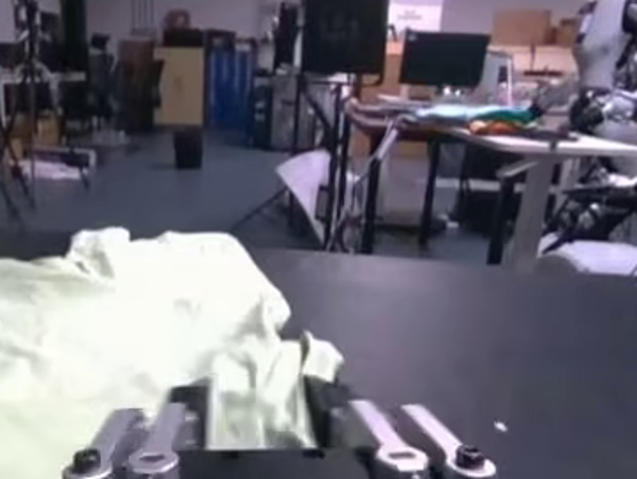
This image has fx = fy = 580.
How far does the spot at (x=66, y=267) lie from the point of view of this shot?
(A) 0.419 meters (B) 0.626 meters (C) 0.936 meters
(A)
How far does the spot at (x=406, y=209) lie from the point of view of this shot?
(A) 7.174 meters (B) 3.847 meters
(B)
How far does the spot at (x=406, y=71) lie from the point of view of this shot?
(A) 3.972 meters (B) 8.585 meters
(A)
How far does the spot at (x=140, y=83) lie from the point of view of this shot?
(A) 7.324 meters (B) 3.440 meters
(A)
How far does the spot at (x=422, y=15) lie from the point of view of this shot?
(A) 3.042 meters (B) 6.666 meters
(B)
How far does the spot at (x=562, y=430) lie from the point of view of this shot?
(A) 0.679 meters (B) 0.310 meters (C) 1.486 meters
(B)
